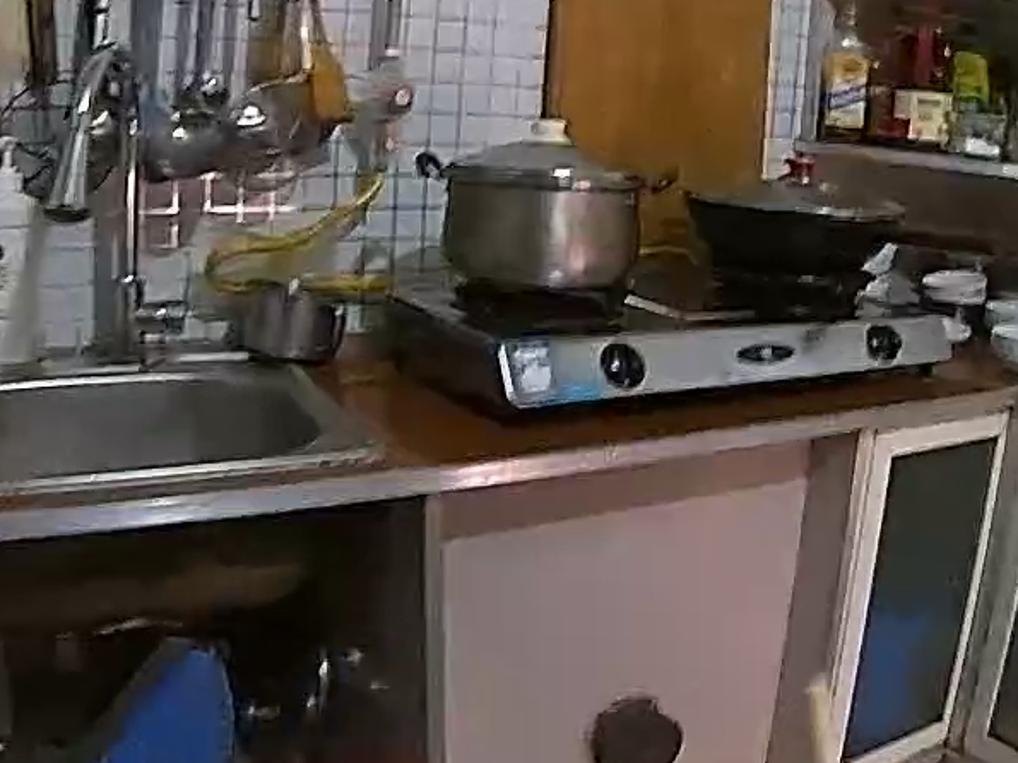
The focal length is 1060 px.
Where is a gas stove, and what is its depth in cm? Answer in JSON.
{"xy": [681, 332], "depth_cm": 122.8}
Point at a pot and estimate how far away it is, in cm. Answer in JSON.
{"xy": [777, 223], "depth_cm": 142.9}
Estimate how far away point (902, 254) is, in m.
2.118
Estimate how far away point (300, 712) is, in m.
1.296
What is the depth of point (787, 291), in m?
1.468
